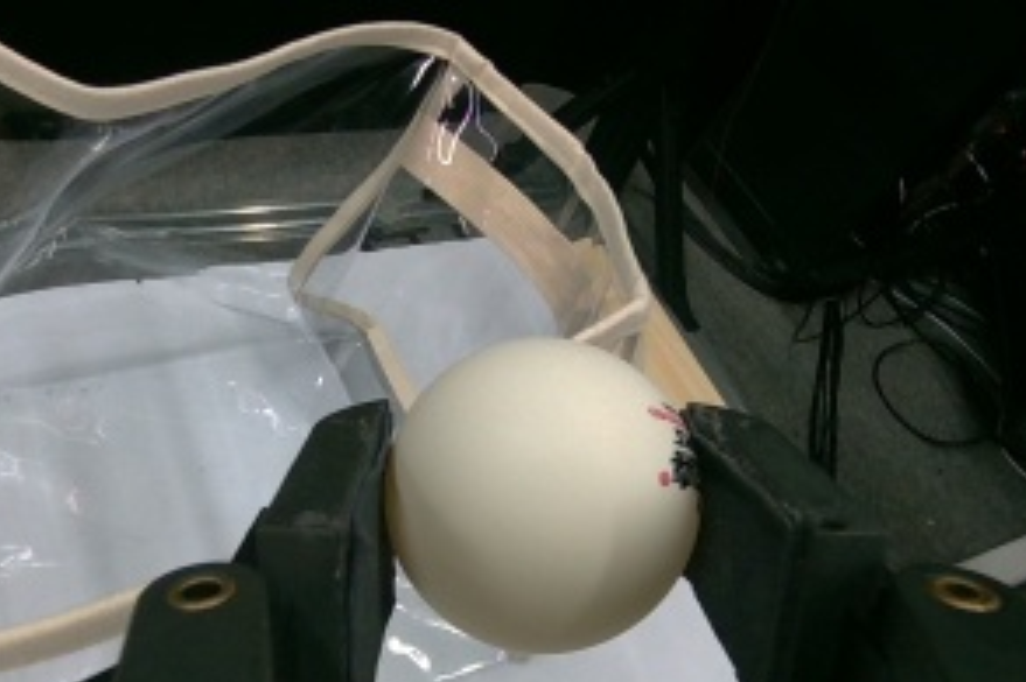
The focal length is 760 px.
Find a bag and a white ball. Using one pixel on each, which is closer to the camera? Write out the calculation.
Bag: pixel (82, 281), depth ≈ 41.2 cm
White ball: pixel (541, 508), depth ≈ 8.4 cm
Comparison: 8.4 < 41.2
Closer to the camera: white ball
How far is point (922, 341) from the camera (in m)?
1.617
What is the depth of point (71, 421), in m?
0.370
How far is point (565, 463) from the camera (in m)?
0.085
